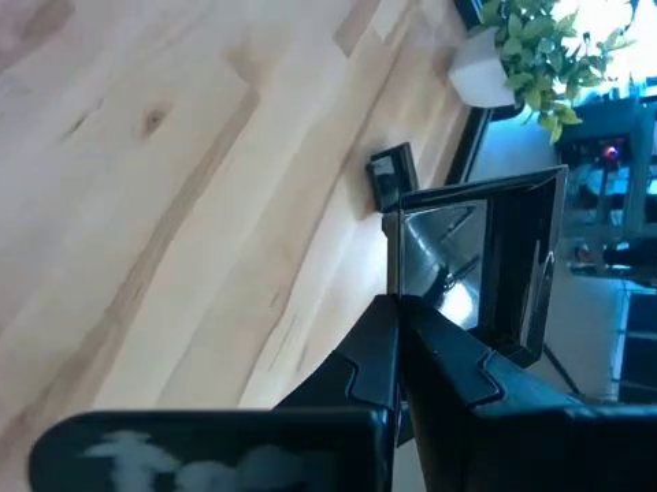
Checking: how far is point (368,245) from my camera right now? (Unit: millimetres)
406
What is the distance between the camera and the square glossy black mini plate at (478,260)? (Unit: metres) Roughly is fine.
0.13
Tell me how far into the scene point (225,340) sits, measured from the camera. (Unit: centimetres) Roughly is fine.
30
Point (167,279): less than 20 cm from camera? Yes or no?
no
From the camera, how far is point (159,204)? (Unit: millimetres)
272
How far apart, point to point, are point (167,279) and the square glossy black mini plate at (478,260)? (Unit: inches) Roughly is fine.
8
